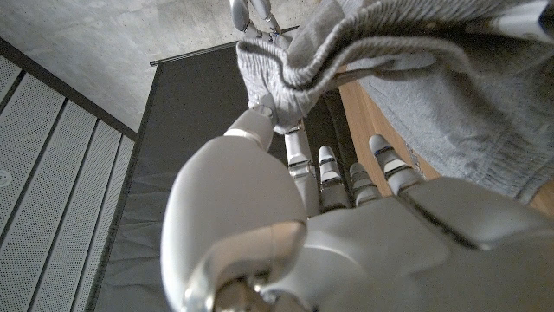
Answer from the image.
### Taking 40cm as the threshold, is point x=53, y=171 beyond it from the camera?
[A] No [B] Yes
B

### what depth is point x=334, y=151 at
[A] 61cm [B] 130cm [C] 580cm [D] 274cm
A

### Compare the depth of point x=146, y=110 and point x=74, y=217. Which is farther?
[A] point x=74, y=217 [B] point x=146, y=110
A

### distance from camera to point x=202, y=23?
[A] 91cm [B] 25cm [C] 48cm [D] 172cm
A

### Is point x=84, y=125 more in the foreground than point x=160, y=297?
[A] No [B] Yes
A

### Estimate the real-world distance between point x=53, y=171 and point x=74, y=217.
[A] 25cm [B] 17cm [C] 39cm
A

